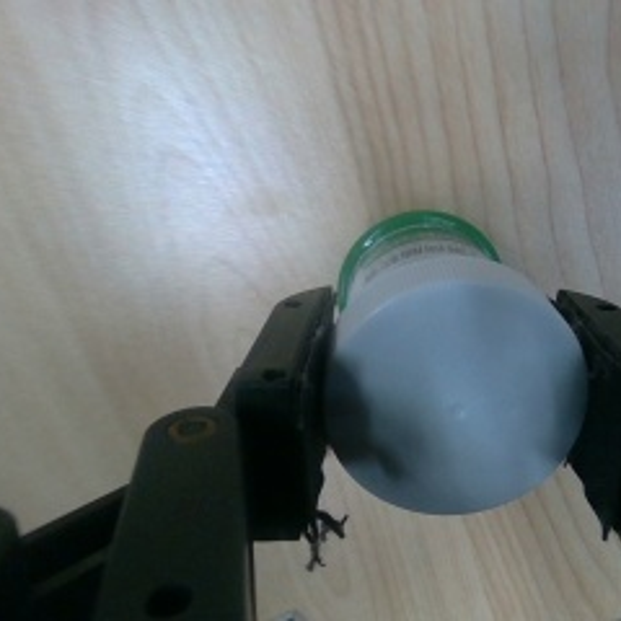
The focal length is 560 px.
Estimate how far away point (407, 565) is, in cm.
19.4
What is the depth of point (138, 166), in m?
0.144
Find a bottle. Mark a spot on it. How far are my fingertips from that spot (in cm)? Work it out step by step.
Where the fingertips would meet: pixel (431, 342), depth ≈ 11.2 cm
Bottle: pixel (454, 386), depth ≈ 8.1 cm
Forward = object depth - fingertip depth = 8.1 - 11.2 = -3.1 cm
Right of the fingertips ≈ 0.1 cm
Down from the fingertips ≈ 0.4 cm
Total distance = sqrt(forward^2 + right^2 + down^2) = sqrt((-3.1)^2 + 0.1^2 + 0.4^2) = 3.1 cm
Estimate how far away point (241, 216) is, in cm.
14.9
